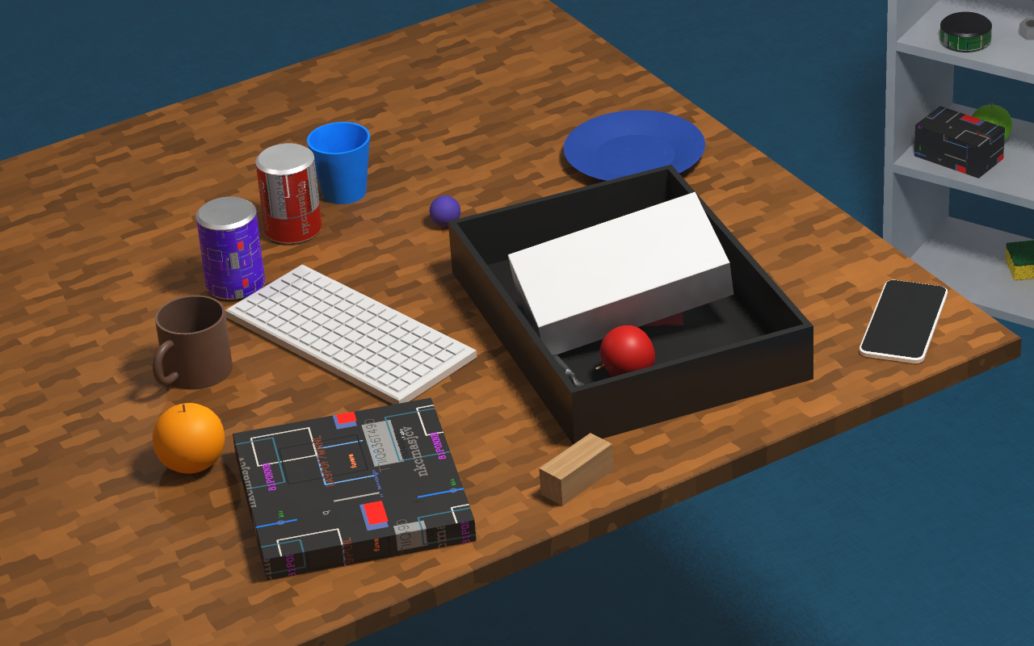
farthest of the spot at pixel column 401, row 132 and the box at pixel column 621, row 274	spot at pixel column 401, row 132
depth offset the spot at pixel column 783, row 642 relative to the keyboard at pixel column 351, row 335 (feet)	2.7
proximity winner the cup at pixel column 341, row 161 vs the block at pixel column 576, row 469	block
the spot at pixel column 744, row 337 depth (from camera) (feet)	10.8
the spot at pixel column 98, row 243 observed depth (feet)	11.6
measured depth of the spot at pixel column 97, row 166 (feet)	12.2
